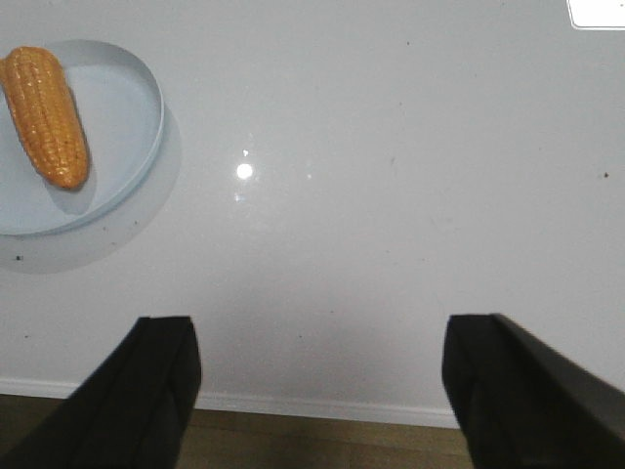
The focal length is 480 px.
What's the front-to-back distance from the corn at (45,115) to pixel (62,42), relative to the camera, in cm? Just the number.
Answer:
7
Guess how far pixel (519,235) is from the lens. In cm, please. Just the number.
Answer:
34
Estimate the distance from the camera to the plate at (127,108). In cm, please. Just the number.
Answer:
42
I'm wondering how far the plate at (127,108) is from pixel (519,235). In cm, please. Just the number.
Answer:
33
Are the camera and pixel (17,384) separated by more than 50 centimetres? Yes or no?
Answer:
no
depth of pixel (140,429)
In cm, please. Just the number.
Answer:
8
Compute the depth of pixel (503,143) in camera coordinates. In cm, please. Just the number.
Answer:
37
